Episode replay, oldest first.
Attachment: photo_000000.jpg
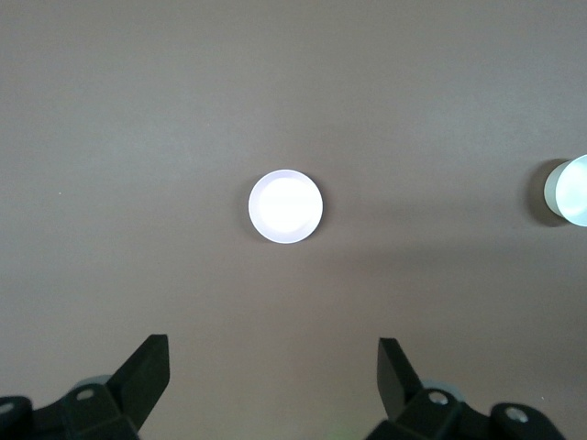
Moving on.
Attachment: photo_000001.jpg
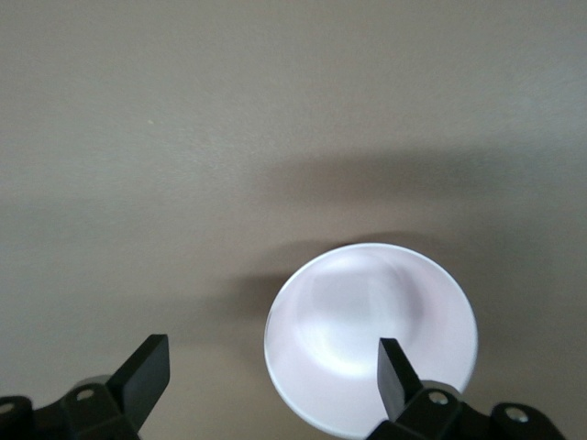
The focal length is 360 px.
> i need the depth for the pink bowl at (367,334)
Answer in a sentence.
From the lens, the pink bowl at (367,334) is about 24.1 cm away.
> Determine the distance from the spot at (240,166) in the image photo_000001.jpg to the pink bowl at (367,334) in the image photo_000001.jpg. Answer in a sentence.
The straight-line distance between the spot at (240,166) in the image photo_000001.jpg and the pink bowl at (367,334) in the image photo_000001.jpg is 14.0 cm.
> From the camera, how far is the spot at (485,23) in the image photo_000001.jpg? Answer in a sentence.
In camera coordinates, the spot at (485,23) in the image photo_000001.jpg has a depth of 21.3 cm.
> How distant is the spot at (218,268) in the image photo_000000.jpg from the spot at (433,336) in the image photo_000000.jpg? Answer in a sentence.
Measured in 3D, the distance from the spot at (433,336) in the image photo_000000.jpg to the spot at (218,268) in the image photo_000000.jpg is 41.0 cm.
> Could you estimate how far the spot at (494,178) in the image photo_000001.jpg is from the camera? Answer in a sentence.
From where the picture was taken, the spot at (494,178) in the image photo_000001.jpg is about 22.6 cm away.
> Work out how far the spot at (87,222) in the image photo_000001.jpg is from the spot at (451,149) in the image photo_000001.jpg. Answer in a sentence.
The segment joining the spot at (87,222) in the image photo_000001.jpg and the spot at (451,149) in the image photo_000001.jpg has a length of 24.4 cm.
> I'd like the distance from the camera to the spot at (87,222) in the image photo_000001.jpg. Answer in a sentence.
The scene depth at the spot at (87,222) in the image photo_000001.jpg is 24.0 cm.
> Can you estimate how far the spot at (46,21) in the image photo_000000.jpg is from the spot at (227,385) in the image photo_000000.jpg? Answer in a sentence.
As the crow flies, the spot at (227,385) in the image photo_000000.jpg to the spot at (46,21) in the image photo_000000.jpg is 69.3 cm.
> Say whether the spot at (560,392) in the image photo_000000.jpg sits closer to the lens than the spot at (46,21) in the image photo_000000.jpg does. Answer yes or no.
no
